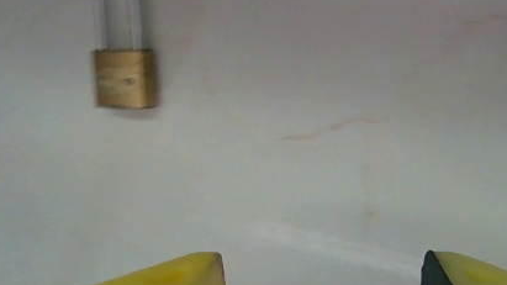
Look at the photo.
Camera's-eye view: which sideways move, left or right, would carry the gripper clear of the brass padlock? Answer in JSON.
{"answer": "right"}
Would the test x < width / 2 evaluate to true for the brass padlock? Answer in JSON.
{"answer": "yes"}
